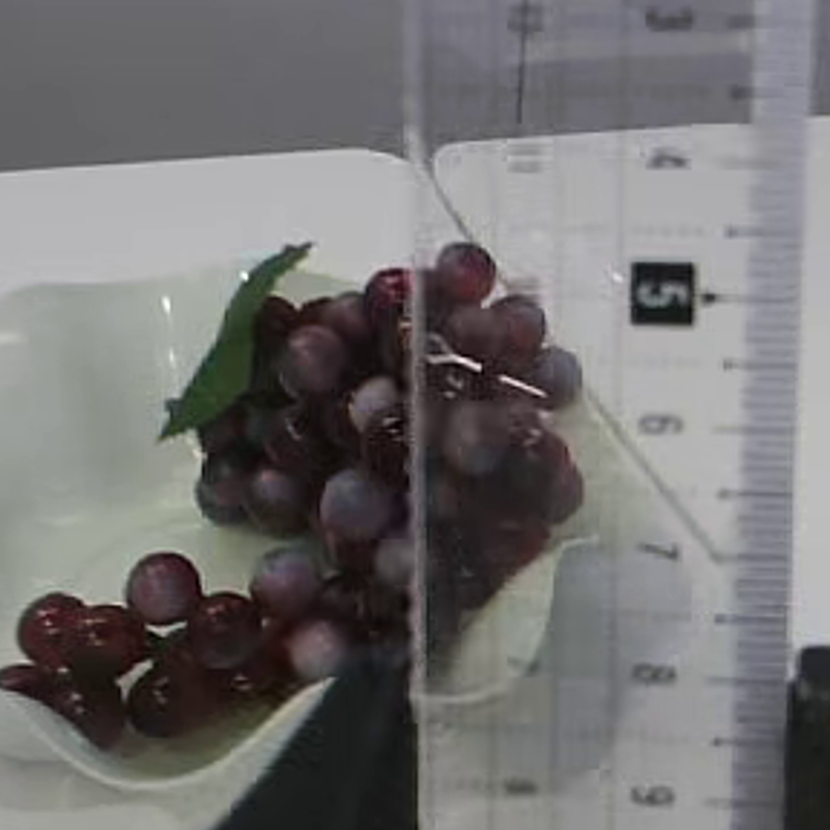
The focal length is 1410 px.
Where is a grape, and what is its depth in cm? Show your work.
Position in the image: (159, 583)
Edge pixels: (125, 589), (200, 589)
Size in pixels = 200 − 125 = 75 px
Real size ≈ 1.8 cm
Distance = focal length × real size ÷ size in pixels = 1410 × 1.8 ÷ 75 = 33.8 cm
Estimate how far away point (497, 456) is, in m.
0.116
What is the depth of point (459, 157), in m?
0.111
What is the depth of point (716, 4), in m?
0.106
